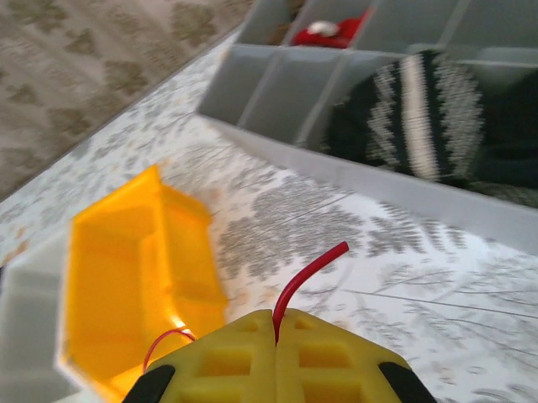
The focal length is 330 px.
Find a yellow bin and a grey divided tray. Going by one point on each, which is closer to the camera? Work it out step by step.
Yellow bin: at (143, 280), depth ≈ 35.9 cm
Grey divided tray: at (271, 96), depth ≈ 27.4 cm
Depths: 27.4 < 35.9
Closer to the camera: grey divided tray
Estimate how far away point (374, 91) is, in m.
0.21
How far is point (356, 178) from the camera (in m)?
0.23
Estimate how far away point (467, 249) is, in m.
0.22
